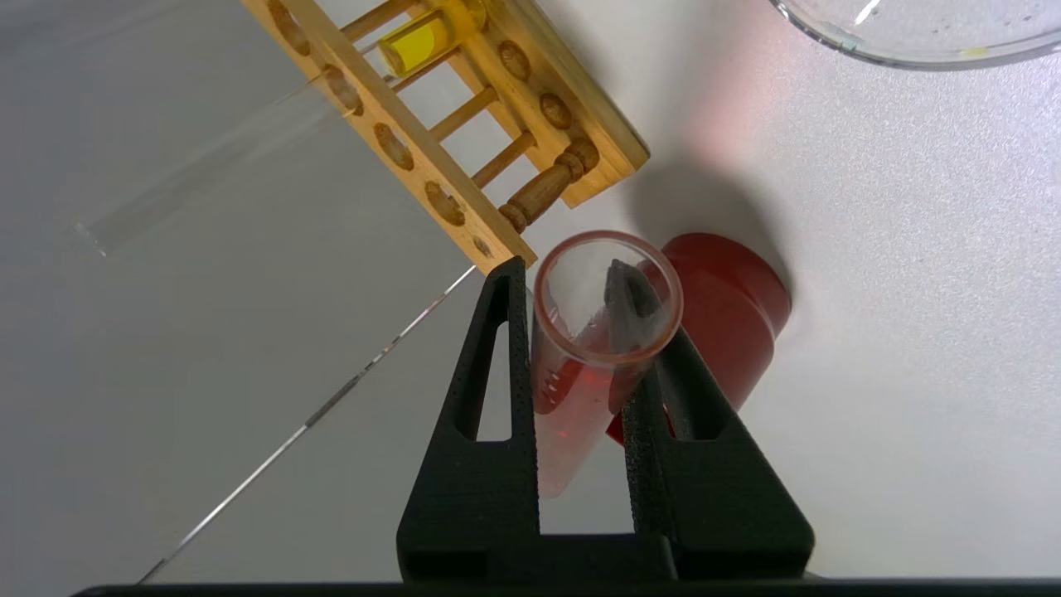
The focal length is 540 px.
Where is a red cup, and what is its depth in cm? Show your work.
Position in the image: (738, 301)
Edge pixels: (690, 234), (768, 364)
Span in pixels = sqrt((768 - 690)^2 + (364 - 234)^2) = 152 px
Actual span ≈ 7.0 cm
Distance from the camera = focal length * actual span / span in pixels = 540 * 7.0 / 152 = 24.9 cm
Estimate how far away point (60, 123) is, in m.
0.342
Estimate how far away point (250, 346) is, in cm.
37.4
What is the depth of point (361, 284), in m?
0.407
